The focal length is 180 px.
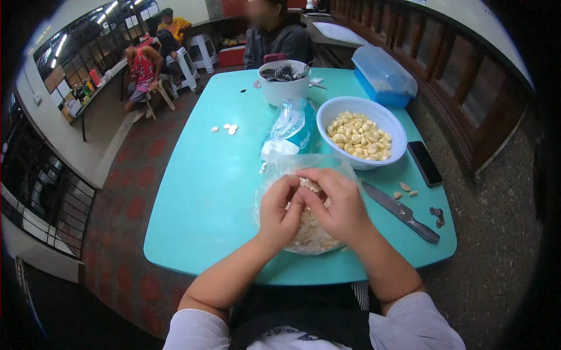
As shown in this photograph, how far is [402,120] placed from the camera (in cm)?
53.6

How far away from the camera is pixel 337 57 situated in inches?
51.19

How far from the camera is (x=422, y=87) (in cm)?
43.6

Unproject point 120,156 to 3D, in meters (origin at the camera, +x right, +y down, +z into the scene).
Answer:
(-1.888, -0.290, 1.583)

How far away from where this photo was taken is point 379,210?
0.38 m

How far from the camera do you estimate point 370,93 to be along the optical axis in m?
0.60

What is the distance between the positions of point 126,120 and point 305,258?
283.6cm

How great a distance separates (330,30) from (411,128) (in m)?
0.74

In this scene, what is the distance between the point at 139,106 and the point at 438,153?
9.404 feet

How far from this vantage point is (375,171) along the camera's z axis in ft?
1.45

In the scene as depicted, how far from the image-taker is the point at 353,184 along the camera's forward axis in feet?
0.74

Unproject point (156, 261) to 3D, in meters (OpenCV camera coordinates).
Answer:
(-0.303, 0.208, 0.351)

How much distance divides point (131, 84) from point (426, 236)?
2.95m

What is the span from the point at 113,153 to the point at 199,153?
7.347ft

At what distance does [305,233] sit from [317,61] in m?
2.21

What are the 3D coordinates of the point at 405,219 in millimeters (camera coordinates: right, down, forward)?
(327, 98, 352)

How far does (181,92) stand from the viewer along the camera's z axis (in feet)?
6.92

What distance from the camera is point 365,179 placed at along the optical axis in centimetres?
43.1
